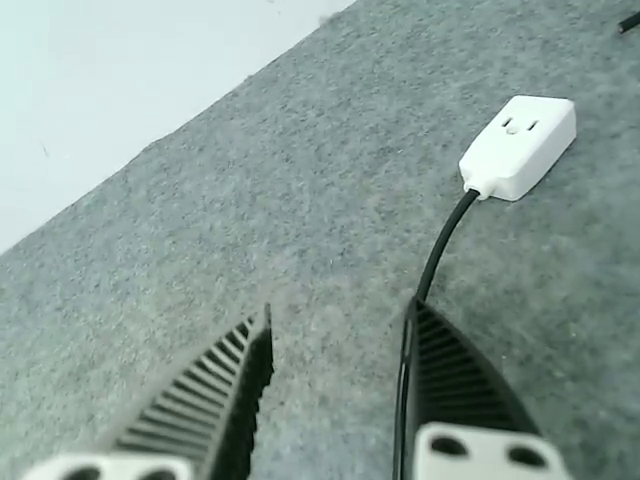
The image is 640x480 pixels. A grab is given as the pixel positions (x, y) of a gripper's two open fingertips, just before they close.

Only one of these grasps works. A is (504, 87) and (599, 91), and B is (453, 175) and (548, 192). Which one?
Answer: B

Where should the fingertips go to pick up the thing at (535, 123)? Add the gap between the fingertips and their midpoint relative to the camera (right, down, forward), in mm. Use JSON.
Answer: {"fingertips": [[447, 154], [555, 209]], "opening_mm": 61, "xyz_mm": [82, -28, 207]}

